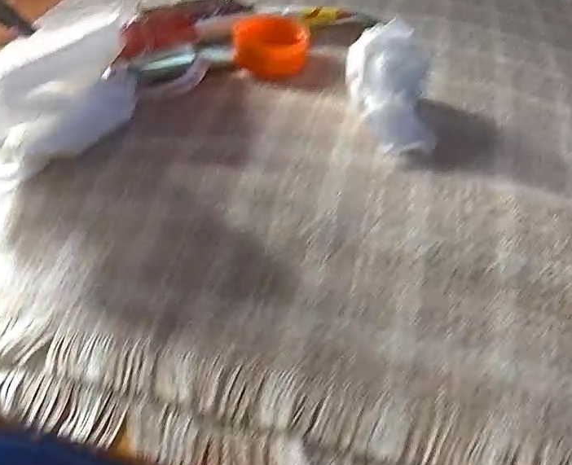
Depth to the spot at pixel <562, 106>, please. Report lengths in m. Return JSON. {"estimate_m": 0.284}
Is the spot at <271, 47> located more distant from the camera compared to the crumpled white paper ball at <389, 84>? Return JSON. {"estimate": true}
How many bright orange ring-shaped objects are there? One
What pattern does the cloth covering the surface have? Pale crossing lines, like a plaid
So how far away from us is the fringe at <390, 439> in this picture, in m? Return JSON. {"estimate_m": 0.157}
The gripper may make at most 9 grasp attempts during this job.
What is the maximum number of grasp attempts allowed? 9 attempts
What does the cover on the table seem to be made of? It seems to be made of woven fabric.
